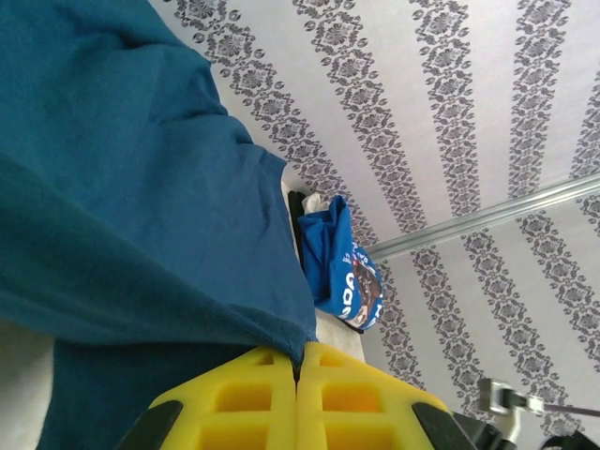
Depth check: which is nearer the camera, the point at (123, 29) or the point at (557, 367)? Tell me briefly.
The point at (123, 29), by the look of it.
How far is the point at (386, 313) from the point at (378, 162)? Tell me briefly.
~42.4 centimetres
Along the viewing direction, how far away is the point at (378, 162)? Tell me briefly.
Depth: 73.5 centimetres.
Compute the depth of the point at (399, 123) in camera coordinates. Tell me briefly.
Its depth is about 65.3 centimetres.
